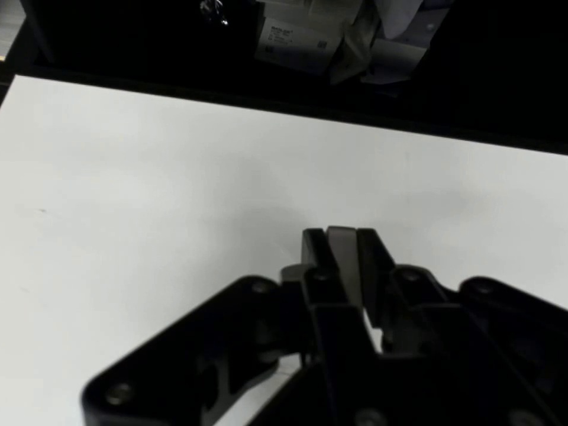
Checking: how far is the surface at x=400, y=39 from my camera right now? I need it in inches. Number only. -> 21.0
How far away from the viewer does the packet near x=299, y=44 sit? I need it in inches. Number only. -> 19.6
Where along the depth axis is the surface at x=507, y=206, counting from the camera? I need it in inches. Number only. -> 9.3
which of the surface at x=366, y=144 and the surface at x=41, y=336 does the camera see from farther away -> surface at x=366, y=144
